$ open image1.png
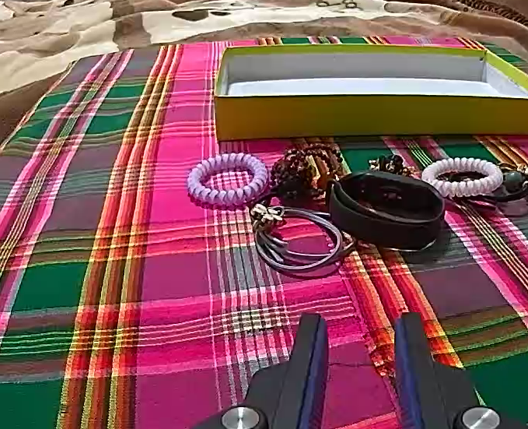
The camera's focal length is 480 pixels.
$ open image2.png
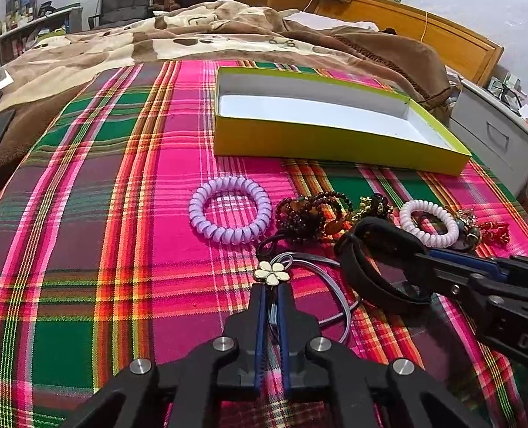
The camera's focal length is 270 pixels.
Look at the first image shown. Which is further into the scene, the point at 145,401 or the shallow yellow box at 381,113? The shallow yellow box at 381,113
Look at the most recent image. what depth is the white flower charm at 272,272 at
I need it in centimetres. Approx. 12.7 cm
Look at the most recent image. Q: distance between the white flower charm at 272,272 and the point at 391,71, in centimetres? Approx. 92.0 cm
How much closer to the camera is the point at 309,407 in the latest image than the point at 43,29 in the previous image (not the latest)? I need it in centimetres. 87.8 cm
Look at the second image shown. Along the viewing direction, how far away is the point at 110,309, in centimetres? Approx. 10.9 cm
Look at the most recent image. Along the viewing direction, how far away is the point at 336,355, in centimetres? Approx. 7.0 cm
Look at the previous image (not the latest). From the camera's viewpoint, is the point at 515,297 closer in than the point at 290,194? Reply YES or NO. YES
